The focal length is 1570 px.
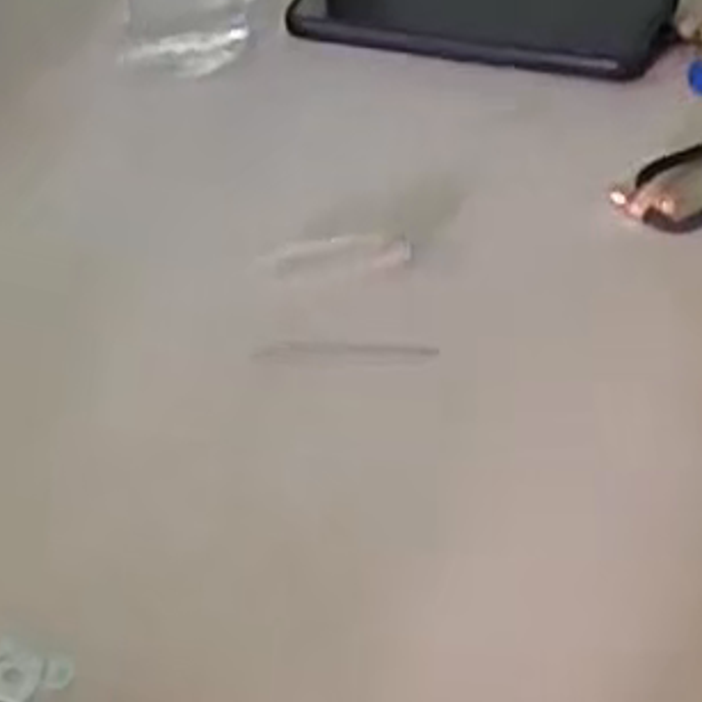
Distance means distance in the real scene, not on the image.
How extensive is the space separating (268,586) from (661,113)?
0.287 m

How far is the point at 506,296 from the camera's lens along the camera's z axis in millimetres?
583

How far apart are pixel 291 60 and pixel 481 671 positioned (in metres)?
0.344

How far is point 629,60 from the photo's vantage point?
692mm

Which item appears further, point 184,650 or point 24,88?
point 24,88

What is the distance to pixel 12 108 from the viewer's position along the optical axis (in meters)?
0.686

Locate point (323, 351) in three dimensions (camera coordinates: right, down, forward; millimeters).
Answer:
(-10, 0, 565)

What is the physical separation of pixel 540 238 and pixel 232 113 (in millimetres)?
167

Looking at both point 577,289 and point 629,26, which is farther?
point 629,26

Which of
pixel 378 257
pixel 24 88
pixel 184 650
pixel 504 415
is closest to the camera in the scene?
pixel 184 650

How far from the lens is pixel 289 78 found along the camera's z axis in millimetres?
714

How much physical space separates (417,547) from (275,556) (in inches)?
1.75

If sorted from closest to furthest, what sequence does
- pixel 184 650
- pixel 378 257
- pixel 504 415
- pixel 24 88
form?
pixel 184 650 < pixel 504 415 < pixel 378 257 < pixel 24 88

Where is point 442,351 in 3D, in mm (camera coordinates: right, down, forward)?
(32, 0, 560)

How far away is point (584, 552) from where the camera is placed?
49.3cm

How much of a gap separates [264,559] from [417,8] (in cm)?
32.4

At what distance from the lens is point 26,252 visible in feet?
2.126

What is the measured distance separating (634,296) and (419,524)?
0.127 m

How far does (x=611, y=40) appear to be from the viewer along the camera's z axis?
2.266 ft

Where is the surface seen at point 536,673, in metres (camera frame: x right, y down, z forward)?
(0.053, 0.092, 0.468)

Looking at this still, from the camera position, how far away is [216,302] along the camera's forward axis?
59.0 centimetres

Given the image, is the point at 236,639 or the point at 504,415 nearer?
the point at 236,639

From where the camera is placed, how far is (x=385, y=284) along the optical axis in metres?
0.584
